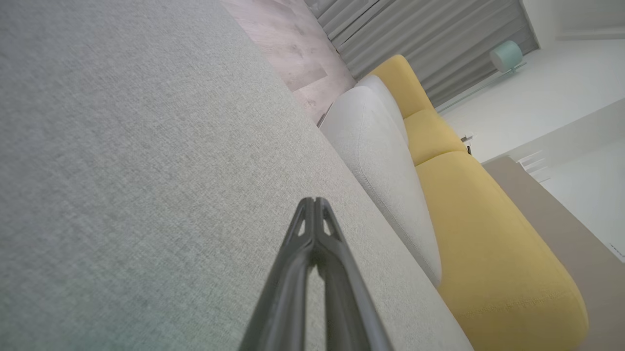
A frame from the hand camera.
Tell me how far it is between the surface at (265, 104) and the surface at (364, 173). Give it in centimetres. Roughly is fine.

It's about 39 centimetres.

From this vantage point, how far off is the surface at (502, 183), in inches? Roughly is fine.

Estimated at 58 inches.

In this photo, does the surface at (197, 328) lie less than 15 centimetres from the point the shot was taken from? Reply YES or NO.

YES

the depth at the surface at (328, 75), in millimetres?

It's roughly 2231 millimetres from the lens.

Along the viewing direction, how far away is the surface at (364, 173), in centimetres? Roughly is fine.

Depth: 61 centimetres.

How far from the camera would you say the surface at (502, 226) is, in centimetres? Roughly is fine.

Its depth is about 87 centimetres.

